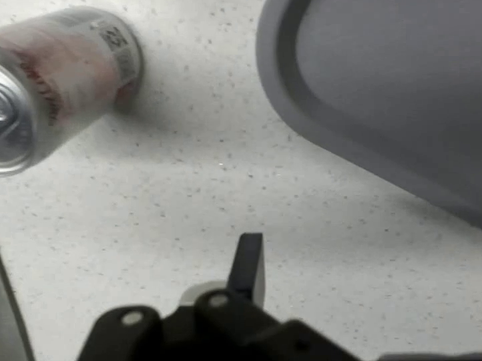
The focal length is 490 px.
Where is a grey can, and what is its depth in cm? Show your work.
Pixel: (38, 86)
Edge pixels: (9, 25), (46, 156)
Span in pixels = sqrt((46 - 9)^2 + (156 - 25)^2) = 136 px
Real span: about 5.8 cm
Depth = focal length * real span / span in pixels = 490 * 5.8 / 136 = 20.9 cm
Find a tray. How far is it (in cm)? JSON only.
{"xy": [438, 59], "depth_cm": 26.9}
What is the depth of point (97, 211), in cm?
34.0
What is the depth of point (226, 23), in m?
0.271
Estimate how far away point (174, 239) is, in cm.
34.6
